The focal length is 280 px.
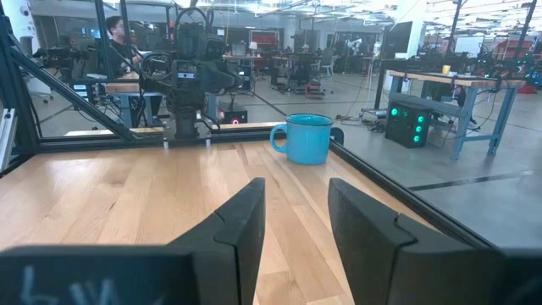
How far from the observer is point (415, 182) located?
8.350 feet

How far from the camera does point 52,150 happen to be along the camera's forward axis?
655 millimetres

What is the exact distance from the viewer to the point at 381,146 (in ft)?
11.315

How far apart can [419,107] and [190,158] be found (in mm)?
3365

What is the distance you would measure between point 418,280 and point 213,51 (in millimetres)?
614

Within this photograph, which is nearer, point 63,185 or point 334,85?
point 63,185

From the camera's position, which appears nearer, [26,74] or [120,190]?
[120,190]

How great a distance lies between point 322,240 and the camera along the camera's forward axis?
1.253 feet

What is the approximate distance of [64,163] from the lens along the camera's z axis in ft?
1.951

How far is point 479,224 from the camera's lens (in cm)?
197.4

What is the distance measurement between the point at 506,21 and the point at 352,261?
4.761m

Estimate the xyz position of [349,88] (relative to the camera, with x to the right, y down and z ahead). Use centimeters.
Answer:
(144.9, -116.4, 507.0)

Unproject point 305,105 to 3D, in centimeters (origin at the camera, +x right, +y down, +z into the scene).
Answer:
(56.8, -75.8, 452.6)

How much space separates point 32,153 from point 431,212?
84.0cm

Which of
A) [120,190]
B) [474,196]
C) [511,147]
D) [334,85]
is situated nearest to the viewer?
[120,190]

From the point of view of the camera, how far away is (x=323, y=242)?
1.234 feet

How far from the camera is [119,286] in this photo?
3.6 cm

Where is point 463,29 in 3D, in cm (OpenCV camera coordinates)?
(262.0, -166.1, 370.1)

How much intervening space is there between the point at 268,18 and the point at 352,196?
5341 mm

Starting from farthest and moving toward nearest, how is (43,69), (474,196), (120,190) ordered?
1. (474,196)
2. (43,69)
3. (120,190)

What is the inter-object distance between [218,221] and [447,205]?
8.502 ft

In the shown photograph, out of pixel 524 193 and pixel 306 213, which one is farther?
pixel 524 193

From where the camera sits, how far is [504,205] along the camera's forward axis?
2.218 meters
